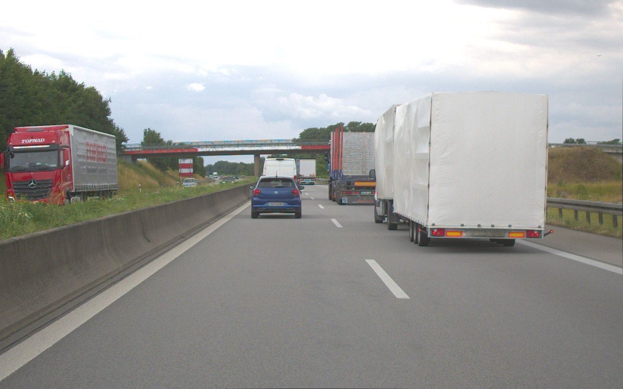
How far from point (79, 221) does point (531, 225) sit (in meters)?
8.31

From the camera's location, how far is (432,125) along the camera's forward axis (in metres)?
22.0

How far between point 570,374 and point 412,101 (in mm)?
19073

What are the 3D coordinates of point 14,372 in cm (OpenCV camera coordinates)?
(-223, 137, 840)

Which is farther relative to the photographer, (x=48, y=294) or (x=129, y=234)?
(x=129, y=234)

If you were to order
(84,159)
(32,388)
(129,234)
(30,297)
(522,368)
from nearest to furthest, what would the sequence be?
(32,388) → (522,368) → (30,297) → (129,234) → (84,159)

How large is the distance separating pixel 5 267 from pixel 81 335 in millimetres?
1076

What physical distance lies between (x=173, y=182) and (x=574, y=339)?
21988 mm

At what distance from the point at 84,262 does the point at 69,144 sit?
120ft

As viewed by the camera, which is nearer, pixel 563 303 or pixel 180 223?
pixel 563 303

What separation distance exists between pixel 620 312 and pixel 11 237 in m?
6.71

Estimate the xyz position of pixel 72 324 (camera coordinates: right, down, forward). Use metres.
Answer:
(-2.35, 1.33, 11.03)

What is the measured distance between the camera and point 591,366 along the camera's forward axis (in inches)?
344

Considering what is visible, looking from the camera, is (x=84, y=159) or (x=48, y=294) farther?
(x=84, y=159)

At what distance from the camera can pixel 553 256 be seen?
19756 mm

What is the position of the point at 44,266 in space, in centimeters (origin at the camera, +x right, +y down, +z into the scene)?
(-293, 84, 1230)

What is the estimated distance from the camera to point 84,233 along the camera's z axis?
14.7 m

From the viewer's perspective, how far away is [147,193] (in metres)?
26.4

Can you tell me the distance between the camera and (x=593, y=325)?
1095cm

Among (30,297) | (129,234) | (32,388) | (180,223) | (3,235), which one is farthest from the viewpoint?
(180,223)

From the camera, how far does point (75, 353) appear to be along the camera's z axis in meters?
9.25

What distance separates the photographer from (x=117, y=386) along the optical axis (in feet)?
26.0

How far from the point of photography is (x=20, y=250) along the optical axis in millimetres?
11388
